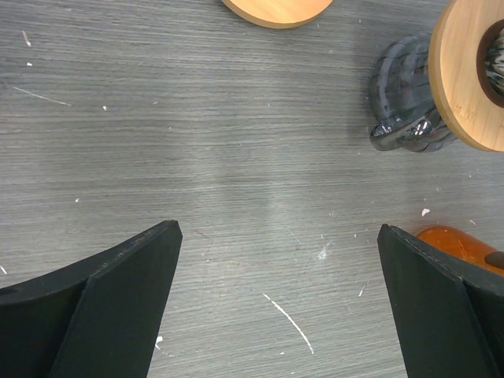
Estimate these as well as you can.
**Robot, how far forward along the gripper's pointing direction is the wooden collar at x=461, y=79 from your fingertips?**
Roughly 11.6 cm.

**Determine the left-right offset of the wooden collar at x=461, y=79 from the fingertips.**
I'd say 12.0 cm right.

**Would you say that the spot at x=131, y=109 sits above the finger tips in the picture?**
Yes.

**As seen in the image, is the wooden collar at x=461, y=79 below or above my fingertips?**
The wooden collar at x=461, y=79 appears above the fingertips in the image.

